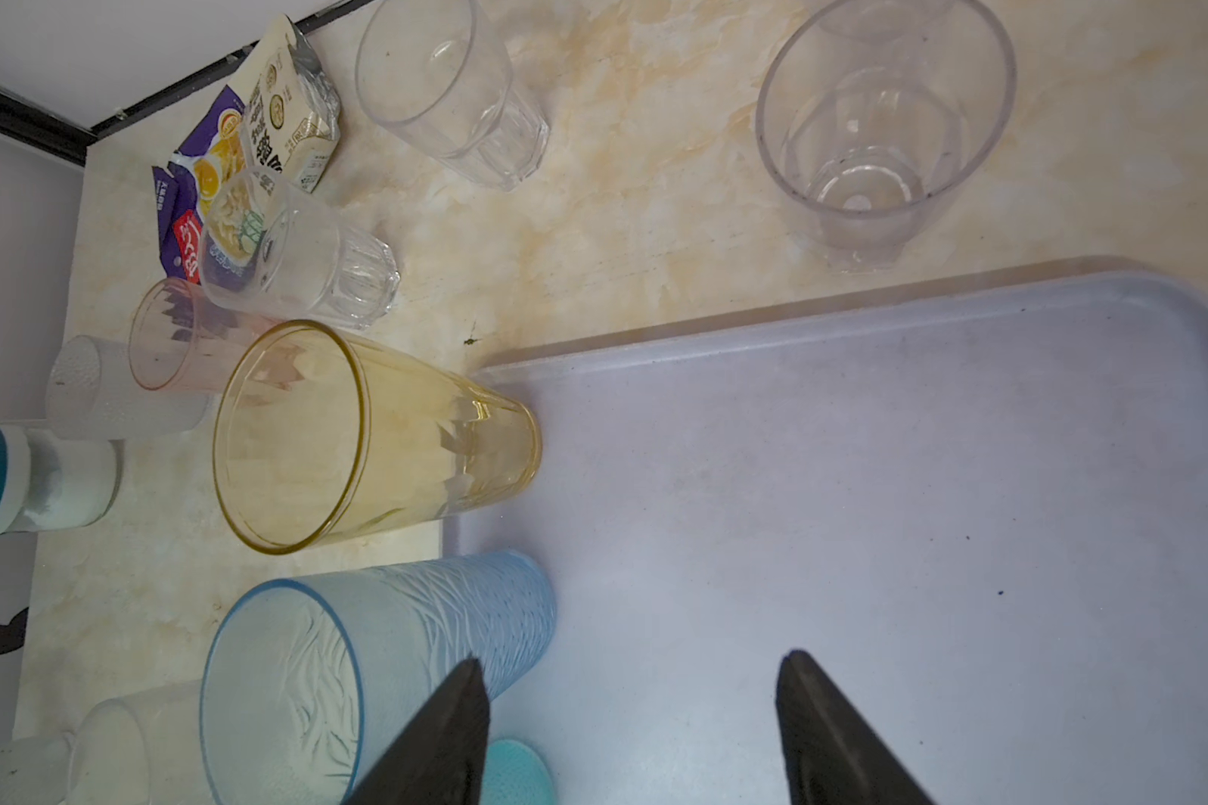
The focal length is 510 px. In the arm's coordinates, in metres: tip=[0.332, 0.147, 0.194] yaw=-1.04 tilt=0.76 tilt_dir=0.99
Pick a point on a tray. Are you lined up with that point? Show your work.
Tray: pixel (957, 494)
Going straight down, the gripper lands at: (762, 567)
Offset right in the image ≈ 0.086 m
Offset up in the image ≈ 0.033 m
Image right, in the arm's axes = (cos(yaw), sin(yaw)) = (cos(-1.04), sin(-1.04)) = (0.506, -0.862)
Image up, in the arm's axes = (-sin(yaw), cos(yaw)) = (0.862, 0.506)
Move = offset right × image right + offset up × image up = 0.086 × (0.506, -0.862) + 0.033 × (0.862, 0.506) = (0.072, -0.057) m
Goal = tip + move = (0.332, 0.147) + (0.072, -0.057) = (0.404, 0.090) m
Length of the move = √(0.072² + (-0.057)²) = 0.092 m
Lined up (within 0.02 m)? 0.092 ≥ 0.02, so no
